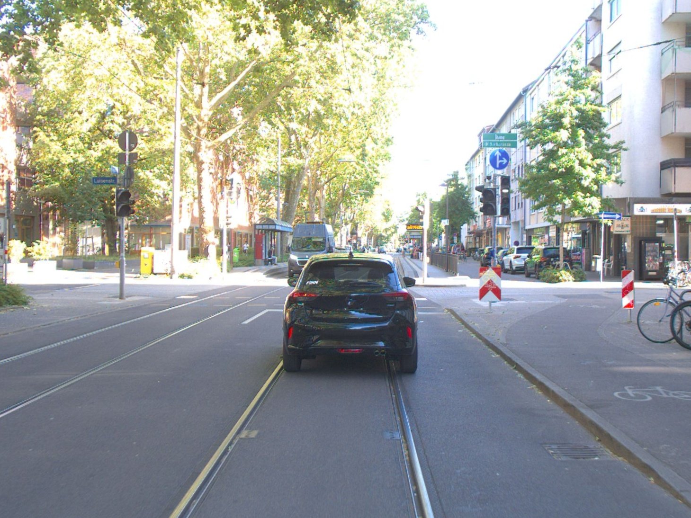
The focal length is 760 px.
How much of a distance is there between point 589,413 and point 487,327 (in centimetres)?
730

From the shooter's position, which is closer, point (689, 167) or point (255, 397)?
point (255, 397)

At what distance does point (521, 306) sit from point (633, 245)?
2079 centimetres

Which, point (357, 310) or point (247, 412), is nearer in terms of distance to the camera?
point (247, 412)

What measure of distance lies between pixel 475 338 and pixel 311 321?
513cm

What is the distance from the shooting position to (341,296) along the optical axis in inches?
355

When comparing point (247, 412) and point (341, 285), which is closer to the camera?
point (247, 412)

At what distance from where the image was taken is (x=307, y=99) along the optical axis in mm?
35441

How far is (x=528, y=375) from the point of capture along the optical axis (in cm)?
937

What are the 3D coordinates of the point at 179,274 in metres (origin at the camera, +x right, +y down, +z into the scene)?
(-7.71, 0.71, 35.99)

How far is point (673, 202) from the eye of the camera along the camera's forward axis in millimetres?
35248

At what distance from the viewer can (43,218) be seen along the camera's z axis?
207 ft

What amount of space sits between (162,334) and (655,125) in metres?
30.7

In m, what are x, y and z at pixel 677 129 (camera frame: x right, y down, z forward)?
(15.62, -5.79, 35.25)

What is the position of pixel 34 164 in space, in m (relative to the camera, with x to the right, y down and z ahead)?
(-22.52, -6.57, 56.36)

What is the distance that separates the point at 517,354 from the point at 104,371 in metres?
5.50

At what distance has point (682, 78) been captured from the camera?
37.0 m

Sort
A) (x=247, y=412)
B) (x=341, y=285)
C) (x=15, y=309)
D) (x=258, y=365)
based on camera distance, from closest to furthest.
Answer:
(x=247, y=412) → (x=341, y=285) → (x=258, y=365) → (x=15, y=309)

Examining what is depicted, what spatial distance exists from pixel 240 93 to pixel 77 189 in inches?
615

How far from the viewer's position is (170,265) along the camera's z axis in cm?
3630

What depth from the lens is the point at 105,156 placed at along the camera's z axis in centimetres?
5353

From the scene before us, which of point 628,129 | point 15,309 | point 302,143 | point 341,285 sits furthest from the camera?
point 302,143

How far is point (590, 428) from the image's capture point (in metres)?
6.66
